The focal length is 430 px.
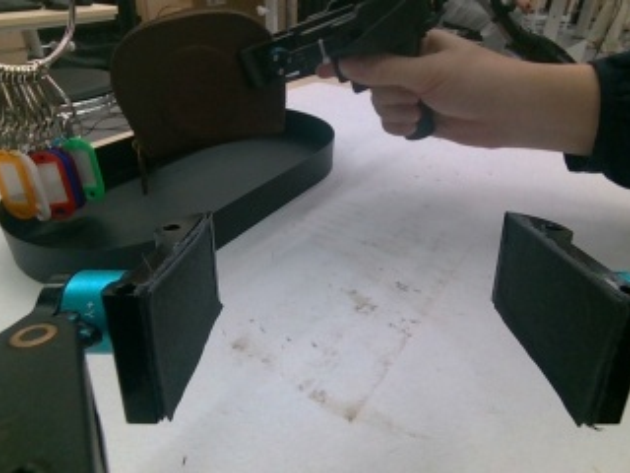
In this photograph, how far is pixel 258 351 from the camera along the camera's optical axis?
22.3 cm

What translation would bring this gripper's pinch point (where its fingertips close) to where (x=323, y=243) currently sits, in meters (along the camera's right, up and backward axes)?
(-0.004, 0.003, -0.194)

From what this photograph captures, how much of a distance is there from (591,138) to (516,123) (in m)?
0.057

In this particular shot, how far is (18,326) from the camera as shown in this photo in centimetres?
6.9

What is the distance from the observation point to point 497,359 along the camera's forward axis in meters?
0.222

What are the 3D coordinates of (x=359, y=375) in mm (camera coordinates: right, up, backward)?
(22, -69, -212)

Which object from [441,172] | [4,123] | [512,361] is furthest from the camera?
[441,172]

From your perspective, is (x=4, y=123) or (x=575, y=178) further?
(x=575, y=178)

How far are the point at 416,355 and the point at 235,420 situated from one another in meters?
0.097

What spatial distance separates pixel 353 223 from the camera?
330 mm

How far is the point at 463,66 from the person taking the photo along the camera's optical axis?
285mm

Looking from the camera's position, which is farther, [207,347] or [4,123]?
[4,123]

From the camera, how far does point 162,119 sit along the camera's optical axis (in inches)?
11.01

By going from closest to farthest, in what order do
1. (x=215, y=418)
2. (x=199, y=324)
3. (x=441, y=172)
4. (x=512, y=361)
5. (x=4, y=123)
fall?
(x=199, y=324) < (x=215, y=418) < (x=512, y=361) < (x=4, y=123) < (x=441, y=172)

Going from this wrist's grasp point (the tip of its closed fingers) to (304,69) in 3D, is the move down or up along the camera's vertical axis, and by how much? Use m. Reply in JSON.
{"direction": "up", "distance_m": 0.115}

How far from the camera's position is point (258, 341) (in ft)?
0.750

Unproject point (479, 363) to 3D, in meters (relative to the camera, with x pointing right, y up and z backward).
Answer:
(0.085, -0.066, -0.220)

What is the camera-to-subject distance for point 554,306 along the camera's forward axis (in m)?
0.085

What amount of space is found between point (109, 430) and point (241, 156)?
0.964 ft

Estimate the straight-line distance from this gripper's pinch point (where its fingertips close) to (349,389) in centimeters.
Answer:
11.4

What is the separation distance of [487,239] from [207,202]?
222 mm

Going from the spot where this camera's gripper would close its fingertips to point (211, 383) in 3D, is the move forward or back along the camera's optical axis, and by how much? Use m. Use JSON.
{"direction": "forward", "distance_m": 0.093}

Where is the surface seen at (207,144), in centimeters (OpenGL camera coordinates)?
(-7.5, 6.4, -30.0)

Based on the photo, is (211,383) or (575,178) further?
(575,178)

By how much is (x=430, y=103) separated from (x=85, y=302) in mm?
277

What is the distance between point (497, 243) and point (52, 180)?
312mm

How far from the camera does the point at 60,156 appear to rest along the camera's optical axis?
0.280m
